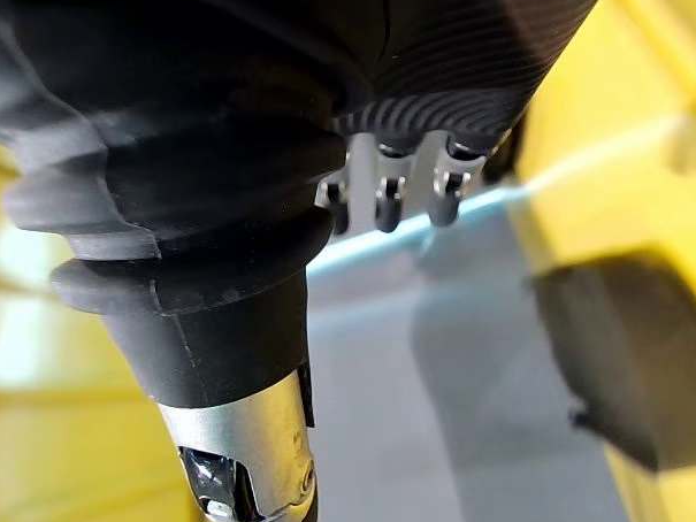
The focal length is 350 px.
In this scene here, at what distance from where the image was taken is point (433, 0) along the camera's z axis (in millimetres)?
63

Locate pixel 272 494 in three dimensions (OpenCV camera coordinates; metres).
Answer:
(-0.020, 0.061, 0.088)

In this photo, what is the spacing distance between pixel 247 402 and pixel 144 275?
1.51 inches

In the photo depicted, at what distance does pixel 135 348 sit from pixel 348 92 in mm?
66

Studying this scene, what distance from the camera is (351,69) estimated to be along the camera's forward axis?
0.206 ft

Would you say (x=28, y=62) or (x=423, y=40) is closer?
(x=28, y=62)

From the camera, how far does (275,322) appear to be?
0.250ft

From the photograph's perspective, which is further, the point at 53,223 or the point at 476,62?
the point at 476,62

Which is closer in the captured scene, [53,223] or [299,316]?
[53,223]

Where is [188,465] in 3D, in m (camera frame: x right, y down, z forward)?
(-0.039, 0.049, 0.081)

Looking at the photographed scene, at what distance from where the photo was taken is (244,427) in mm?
81

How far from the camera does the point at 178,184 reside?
0.05m

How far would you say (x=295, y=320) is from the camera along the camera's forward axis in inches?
3.23

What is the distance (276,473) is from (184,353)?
1.67 inches

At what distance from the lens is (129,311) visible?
61 mm

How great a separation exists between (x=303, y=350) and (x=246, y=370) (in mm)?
18

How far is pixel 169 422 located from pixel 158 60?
0.07 metres

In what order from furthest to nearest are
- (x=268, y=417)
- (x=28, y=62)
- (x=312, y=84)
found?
(x=268, y=417) > (x=312, y=84) > (x=28, y=62)

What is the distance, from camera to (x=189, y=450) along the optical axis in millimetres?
80

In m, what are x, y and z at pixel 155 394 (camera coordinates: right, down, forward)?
(-0.043, 0.030, 0.075)

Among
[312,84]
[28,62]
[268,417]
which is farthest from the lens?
[268,417]

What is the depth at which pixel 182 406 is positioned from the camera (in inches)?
3.00

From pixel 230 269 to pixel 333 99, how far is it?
1.48 inches
